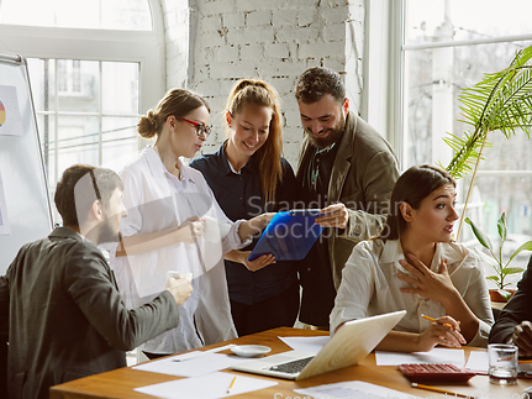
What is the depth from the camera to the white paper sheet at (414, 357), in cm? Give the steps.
Edges: (375, 355), (465, 358)
Actual size across the view ≈ 25.0 cm
Size in the image = √((465 - 375)² + (358 - 355)²) = 90 px
Focal length ≈ 580 px
Depth = focal length · actual size / size in the image = 580 · 25.0 / 90 = 161.1 cm
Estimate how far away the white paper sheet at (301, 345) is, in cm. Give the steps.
Edges: (278, 338), (330, 337)
Actual size across the view ≈ 16.0 cm
Size in the image = √((330 - 278)² + (338 - 337)²) = 52 px
Depth = focal length · actual size / size in the image = 580 · 16.0 / 52 = 178.5 cm
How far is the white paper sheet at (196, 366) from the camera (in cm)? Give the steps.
Edges: (136, 369), (246, 359)
Actual size across the view ≈ 29.0 cm
Size in the image = √((246 - 136)² + (369 - 359)²) = 110 px
Depth = focal length · actual size / size in the image = 580 · 29.0 / 110 = 152.9 cm
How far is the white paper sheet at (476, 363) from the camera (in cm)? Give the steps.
Edges: (465, 364), (488, 364)
Actual size across the view ≈ 6.2 cm
Size in the image = 488 - 465 = 23 px
Depth = focal length · actual size / size in the image = 580 · 6.2 / 23 = 156.3 cm
